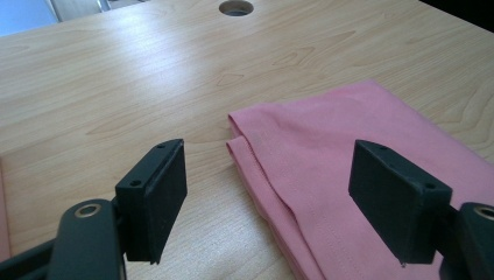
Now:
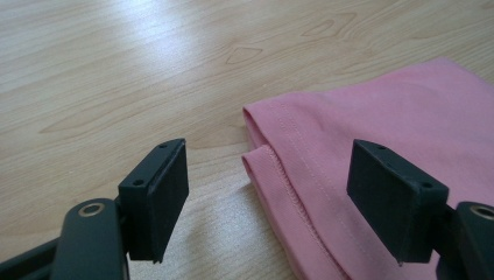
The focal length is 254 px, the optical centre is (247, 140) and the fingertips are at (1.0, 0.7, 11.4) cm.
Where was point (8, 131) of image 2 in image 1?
[64, 133]
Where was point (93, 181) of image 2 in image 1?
[127, 164]
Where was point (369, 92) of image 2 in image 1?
[313, 103]
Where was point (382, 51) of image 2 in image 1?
[331, 75]
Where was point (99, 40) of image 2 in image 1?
[124, 69]
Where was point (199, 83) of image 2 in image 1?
[198, 99]
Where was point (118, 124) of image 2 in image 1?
[140, 128]
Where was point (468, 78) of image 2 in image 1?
[382, 93]
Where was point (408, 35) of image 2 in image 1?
[351, 63]
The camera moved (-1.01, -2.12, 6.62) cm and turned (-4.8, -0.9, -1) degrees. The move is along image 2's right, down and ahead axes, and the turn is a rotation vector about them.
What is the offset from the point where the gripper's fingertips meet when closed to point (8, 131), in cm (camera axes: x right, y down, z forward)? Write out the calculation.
Match in image 1: (64, 133)
Lens distortion: small
Corrected for the turn = (64, 133) rotated by (4.8, 0.9, 1) degrees = (69, 109)
Shift in x = 69 - 8 = 61 px
Pixels from centre = 69 - 247 = -178 px
Depth = (focal length * move right - pixels from centre * move ahead) / shift = (254 * (-1.01) - (-178) * 6.62) / 61 = (-256.54 - (-1178.36)) / 61 = 921.82 / 61 = 15.1 cm
Right of the camera = (x - centre x) * depth / focal length = (8 - 247) * 15.1 / 254 = -14.2 cm
Down from the camera = (y - centre y) * depth / focal length = (131 - 140) * 15.1 / 254 = -0.5 cm
From the fingertips = (right, down, depth) - fingertips = (-14.2, -0.5, 15.1) - (1.0, 0.7, 11.4) = (-15.2, -1.2, 3.7) cm
Between the fingers? no
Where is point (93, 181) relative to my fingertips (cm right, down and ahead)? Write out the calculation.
Match in image 1: (127, 164)
Lens distortion: small
Corrected for the turn = (127, 164) rotated by (4.8, 0.9, 1) degrees = (132, 141)
Shift in y = 141 - 181 = -40 px
Pixels from centre = 141 - 140 = 1 px
Depth = (focal length * move down - pixels from centre * move ahead) / shift = (254 * (-2.12) - 1 * 6.62) / (-40) = (-538.48 - 6.62) / (-40) = -545.1 / (-40) = 13.6 cm
Right of the camera = (x - centre x) * depth / focal length = (93 - 247) * 13.6 / 254 = -8.2 cm
Down from the camera = (y - centre y) * depth / focal length = (181 - 140) * 13.6 / 254 = 2.2 cm
From the fingertips = (right, down, depth) - fingertips = (-8.2, 2.2, 13.6) - (1.0, 0.7, 11.4) = (-9.2, 1.5, 2.2) cm
Between the fingers? no
